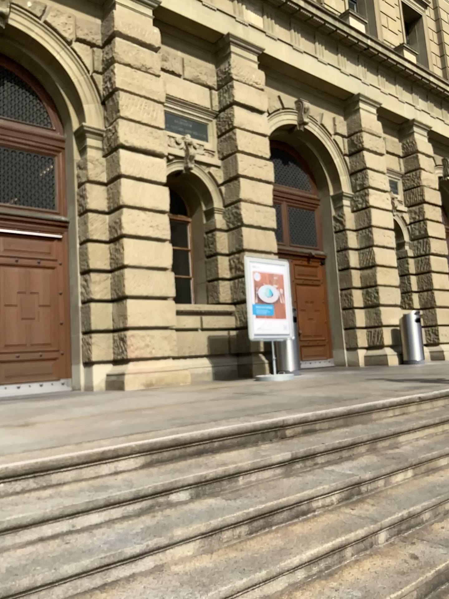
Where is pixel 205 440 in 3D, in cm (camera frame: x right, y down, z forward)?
(-11, 91, 312)

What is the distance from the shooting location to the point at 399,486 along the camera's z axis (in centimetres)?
303

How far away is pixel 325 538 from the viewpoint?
7.71 feet

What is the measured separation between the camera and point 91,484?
244cm

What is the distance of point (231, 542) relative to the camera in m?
2.29

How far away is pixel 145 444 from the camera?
9.50 feet

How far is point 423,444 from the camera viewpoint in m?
3.67

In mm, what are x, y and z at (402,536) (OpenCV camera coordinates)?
(904, 1227, 2547)

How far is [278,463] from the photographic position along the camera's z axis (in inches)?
122

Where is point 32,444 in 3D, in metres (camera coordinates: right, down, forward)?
(-1.01, 0.81, 2.68)

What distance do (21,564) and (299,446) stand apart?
6.16ft

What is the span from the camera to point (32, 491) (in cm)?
231

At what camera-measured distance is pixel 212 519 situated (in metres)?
2.33

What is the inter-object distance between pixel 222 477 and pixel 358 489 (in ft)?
2.67

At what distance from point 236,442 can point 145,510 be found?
38.4 inches
